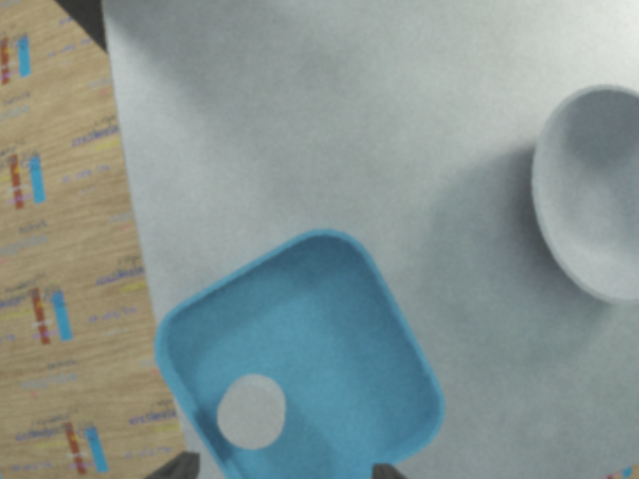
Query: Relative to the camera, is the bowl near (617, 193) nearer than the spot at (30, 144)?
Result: Yep.
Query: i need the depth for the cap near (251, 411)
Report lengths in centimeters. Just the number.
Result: 22.3
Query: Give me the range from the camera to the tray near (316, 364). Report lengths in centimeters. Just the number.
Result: 24.9
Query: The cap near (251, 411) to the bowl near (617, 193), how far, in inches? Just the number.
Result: 9.0
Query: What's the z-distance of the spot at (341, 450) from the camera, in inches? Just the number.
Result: 9.7
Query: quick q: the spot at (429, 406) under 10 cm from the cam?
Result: Nope.
